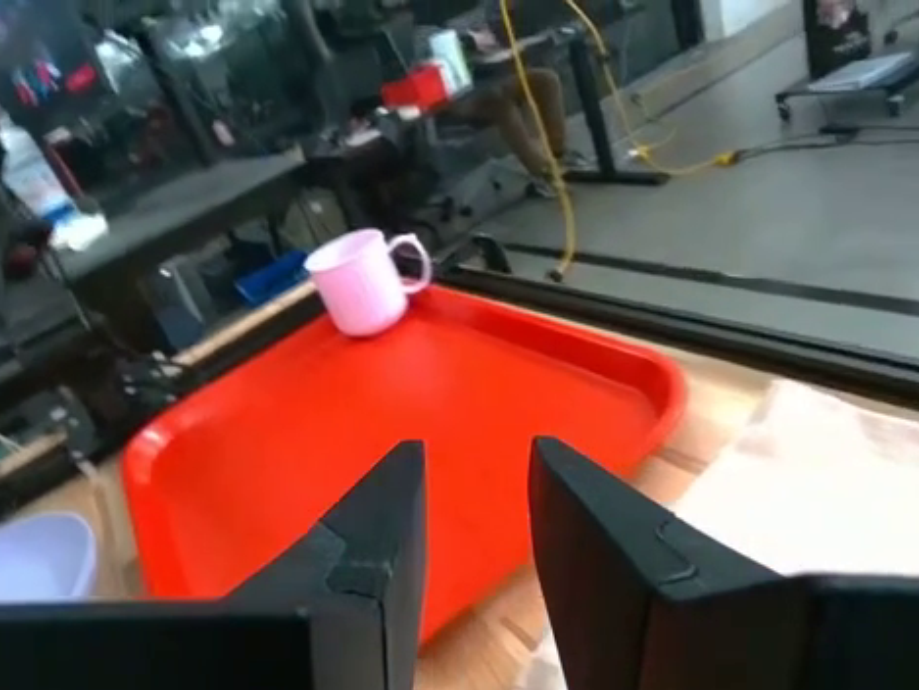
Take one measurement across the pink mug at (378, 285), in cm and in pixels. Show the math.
True span: about 10.9 cm
Opposite edges: (352, 232), (396, 320)
Apparent span = sqrt((396 - 352)^2 + (320 - 232)^2) = 98 px
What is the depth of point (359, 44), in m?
2.636
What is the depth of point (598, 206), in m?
3.020
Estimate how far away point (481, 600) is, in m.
0.338
